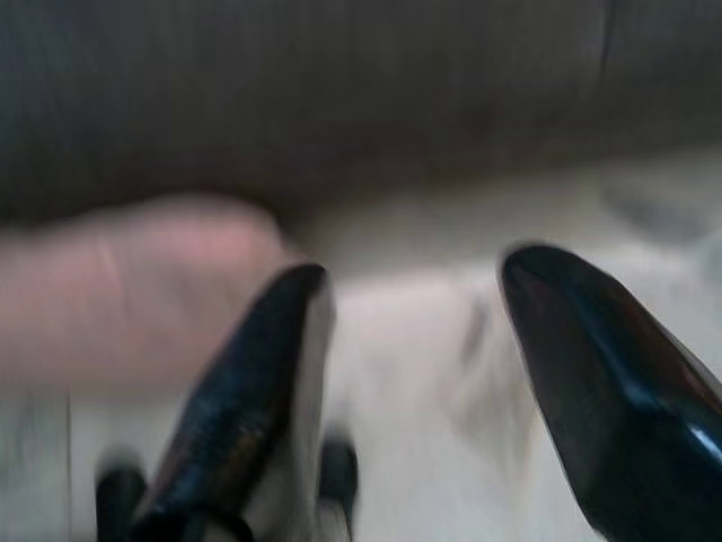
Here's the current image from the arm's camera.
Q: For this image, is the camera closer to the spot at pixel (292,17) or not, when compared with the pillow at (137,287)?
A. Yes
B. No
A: A
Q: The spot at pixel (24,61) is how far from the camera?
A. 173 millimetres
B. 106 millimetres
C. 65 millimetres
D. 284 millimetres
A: D
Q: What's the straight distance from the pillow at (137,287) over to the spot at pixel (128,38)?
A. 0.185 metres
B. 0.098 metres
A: A
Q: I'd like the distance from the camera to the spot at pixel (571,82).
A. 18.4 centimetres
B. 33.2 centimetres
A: B
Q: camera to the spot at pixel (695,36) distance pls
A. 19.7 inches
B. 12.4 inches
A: B
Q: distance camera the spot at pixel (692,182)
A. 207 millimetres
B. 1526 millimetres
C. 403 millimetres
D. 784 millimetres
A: D
